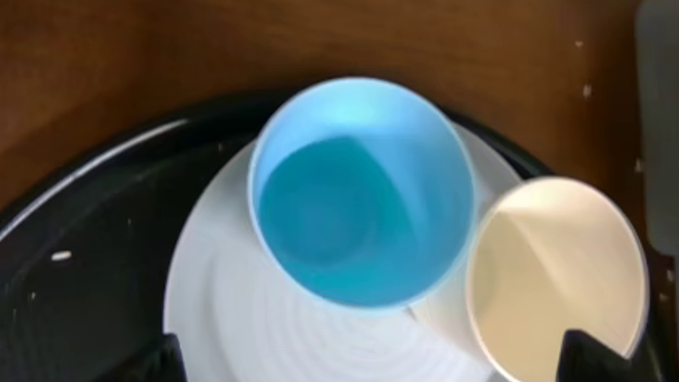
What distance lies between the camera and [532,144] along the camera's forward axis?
29.5cm

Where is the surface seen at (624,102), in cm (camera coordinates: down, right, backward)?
(-5.6, 17.9, -31.6)

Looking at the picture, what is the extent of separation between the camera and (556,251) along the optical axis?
0.700 ft

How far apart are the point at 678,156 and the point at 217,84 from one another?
259 millimetres

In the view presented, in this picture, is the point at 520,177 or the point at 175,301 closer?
the point at 175,301

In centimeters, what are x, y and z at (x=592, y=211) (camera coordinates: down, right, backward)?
(0.8, 9.7, -19.6)

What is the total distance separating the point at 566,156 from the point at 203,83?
0.674 feet

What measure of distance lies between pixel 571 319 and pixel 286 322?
0.12 meters

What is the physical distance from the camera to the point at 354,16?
0.28 metres

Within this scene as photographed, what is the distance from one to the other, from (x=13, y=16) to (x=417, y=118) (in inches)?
7.45

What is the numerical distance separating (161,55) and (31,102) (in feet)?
0.19

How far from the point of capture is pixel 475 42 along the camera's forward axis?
0.29 m

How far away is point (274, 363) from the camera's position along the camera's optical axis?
0.791ft

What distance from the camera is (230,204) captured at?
0.772 feet

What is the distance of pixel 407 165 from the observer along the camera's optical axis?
0.21 meters

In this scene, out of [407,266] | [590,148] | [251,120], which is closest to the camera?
[407,266]

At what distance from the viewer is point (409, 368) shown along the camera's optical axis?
0.26 metres

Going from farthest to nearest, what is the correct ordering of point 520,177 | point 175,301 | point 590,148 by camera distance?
1. point 590,148
2. point 520,177
3. point 175,301

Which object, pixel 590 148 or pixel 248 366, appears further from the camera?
pixel 590 148

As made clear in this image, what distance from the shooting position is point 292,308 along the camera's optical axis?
0.25 metres

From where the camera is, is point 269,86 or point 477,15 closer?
point 269,86

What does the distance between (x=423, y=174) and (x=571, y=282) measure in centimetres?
7.6

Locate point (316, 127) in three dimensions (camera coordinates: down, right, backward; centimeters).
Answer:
(-2.4, -0.8, -19.9)
